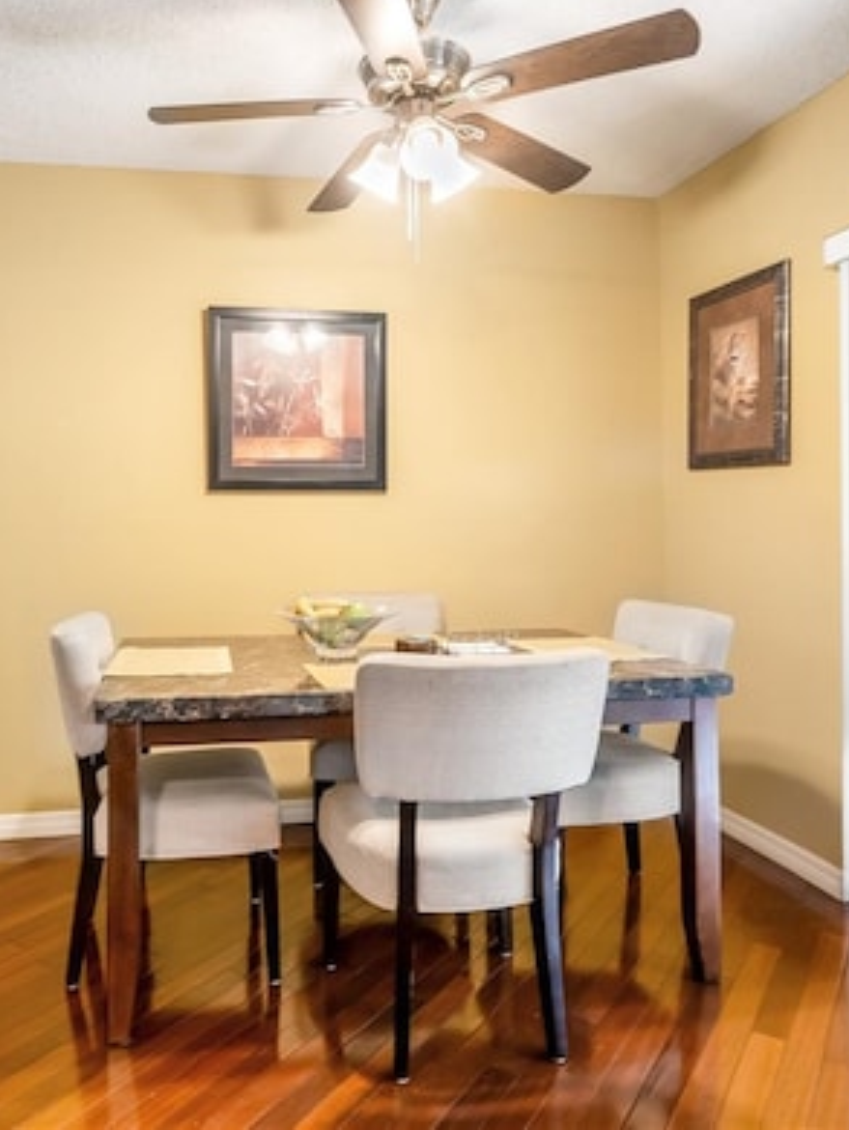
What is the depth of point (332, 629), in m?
2.354
